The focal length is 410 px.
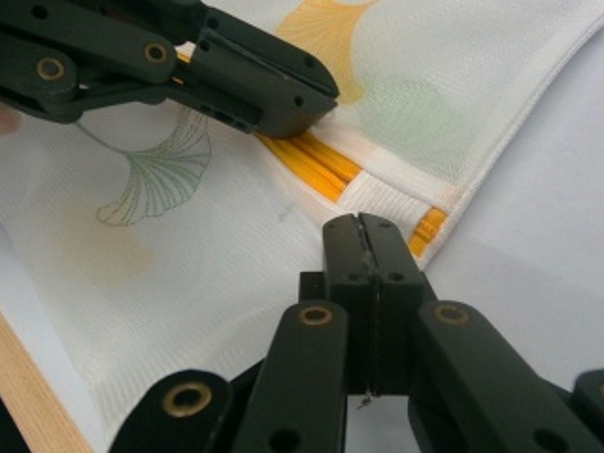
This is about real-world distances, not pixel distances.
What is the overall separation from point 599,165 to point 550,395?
7.3cm

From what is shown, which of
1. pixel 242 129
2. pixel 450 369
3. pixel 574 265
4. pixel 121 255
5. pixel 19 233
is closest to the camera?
pixel 450 369

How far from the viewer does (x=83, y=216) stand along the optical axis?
0.163 metres

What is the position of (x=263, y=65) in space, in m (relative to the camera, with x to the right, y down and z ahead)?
(-0.010, -0.042, 0.107)

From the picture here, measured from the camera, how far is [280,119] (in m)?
0.117

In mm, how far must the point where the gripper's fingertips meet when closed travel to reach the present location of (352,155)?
28

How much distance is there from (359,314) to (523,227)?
53mm

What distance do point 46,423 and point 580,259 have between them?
189mm

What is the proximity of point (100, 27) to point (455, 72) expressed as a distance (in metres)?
0.093

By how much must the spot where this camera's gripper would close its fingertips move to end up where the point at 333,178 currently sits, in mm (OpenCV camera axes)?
(-5, -21, 9)

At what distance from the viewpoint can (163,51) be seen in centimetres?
9.9

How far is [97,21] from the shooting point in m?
0.091

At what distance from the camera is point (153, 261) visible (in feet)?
0.469

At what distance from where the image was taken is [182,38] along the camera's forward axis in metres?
0.114

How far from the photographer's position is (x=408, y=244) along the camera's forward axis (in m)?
0.102

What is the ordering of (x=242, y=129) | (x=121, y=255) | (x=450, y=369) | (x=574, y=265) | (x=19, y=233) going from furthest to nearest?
(x=19, y=233) → (x=121, y=255) → (x=242, y=129) → (x=574, y=265) → (x=450, y=369)

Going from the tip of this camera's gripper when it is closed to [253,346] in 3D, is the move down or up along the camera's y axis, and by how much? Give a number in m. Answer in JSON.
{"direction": "down", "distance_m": 0.023}

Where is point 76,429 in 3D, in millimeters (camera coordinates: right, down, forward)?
(-81, 73, 151)

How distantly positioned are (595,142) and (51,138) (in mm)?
201

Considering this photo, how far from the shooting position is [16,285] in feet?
0.547

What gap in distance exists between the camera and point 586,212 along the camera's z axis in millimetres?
94

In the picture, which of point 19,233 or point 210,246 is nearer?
point 210,246

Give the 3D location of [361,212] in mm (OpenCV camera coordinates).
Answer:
(14, -3, 97)

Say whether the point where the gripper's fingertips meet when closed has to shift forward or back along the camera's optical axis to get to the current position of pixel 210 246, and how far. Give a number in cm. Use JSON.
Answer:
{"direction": "forward", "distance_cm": 2.3}

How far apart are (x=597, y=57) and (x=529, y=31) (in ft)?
0.064

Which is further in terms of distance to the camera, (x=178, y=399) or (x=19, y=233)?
(x=19, y=233)
